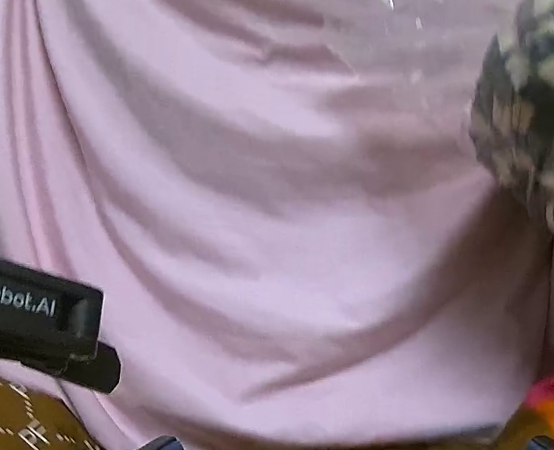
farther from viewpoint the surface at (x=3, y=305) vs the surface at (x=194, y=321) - The surface at (x=194, y=321).
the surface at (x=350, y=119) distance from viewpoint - 0.567 metres.
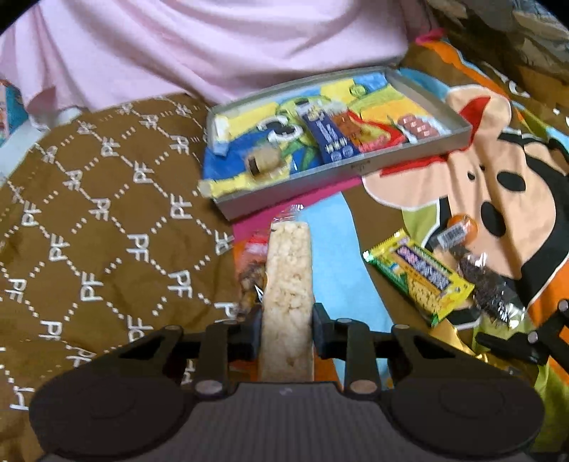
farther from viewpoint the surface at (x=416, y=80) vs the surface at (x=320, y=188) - The surface at (x=416, y=80).
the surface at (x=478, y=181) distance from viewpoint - 0.262 metres.
